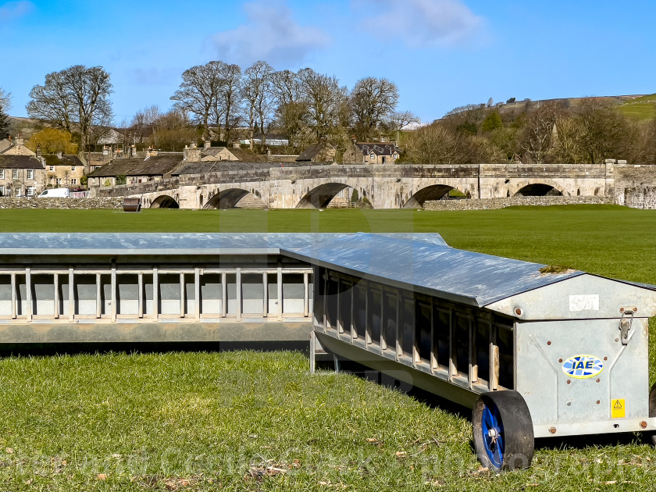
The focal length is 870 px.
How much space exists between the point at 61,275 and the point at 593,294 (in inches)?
251

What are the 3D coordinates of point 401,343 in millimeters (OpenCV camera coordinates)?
(655, 863, 7693)

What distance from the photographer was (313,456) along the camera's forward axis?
20.9 feet

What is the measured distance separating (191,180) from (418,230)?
3704 cm

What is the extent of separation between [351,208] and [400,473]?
199ft

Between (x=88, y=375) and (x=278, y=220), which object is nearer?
(x=88, y=375)

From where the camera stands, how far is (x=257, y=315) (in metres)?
10.1

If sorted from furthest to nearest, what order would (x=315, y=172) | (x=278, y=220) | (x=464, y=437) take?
(x=315, y=172)
(x=278, y=220)
(x=464, y=437)

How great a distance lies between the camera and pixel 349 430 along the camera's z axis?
7042 mm

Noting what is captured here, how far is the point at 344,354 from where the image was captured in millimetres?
8557

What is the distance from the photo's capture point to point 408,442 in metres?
6.74

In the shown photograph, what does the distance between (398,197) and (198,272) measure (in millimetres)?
56986

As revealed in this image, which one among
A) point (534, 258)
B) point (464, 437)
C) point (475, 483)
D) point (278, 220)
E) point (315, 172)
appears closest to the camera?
point (475, 483)

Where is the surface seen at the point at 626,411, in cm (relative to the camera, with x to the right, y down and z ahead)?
(213, 119, 621)

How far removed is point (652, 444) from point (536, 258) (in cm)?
1505

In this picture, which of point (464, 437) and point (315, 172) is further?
point (315, 172)

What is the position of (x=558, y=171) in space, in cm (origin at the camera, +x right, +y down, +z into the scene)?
(1853, -599, 6974)

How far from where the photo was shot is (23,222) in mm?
39234

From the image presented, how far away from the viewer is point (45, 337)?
30.8 feet

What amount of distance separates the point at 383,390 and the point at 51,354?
14.3 feet

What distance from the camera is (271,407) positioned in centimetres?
779

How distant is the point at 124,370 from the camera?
935 cm

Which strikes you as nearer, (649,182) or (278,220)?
(278,220)
